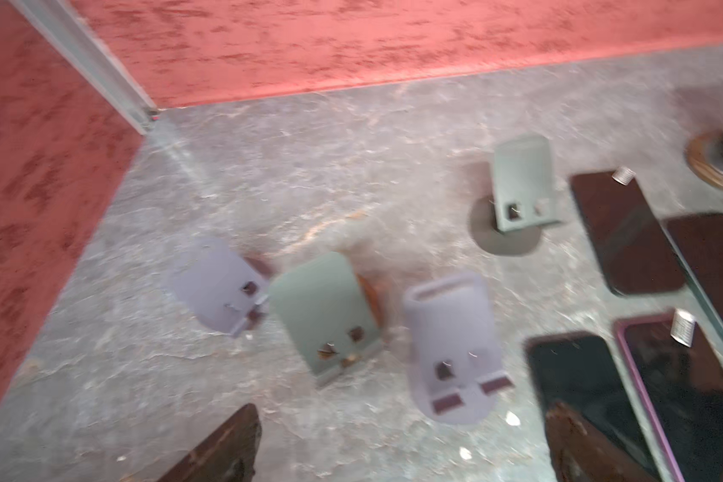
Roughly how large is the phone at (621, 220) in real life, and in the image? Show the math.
True size: about 14.3 cm
Opposite edges: (603, 172), (650, 293)
Size in the image = sqrt((650 - 603)^2 + (293 - 172)^2) = 130 px
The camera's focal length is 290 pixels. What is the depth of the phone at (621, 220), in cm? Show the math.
Depth = focal length * true size / size in the image = 290 * 14.3 / 130 = 31.9 cm
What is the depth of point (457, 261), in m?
0.320
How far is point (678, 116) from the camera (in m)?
0.390
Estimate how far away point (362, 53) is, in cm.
47.5
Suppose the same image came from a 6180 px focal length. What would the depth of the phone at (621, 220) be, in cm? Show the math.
Depth = focal length * true size / size in the image = 6180 * 14.3 / 130 = 679.8 cm
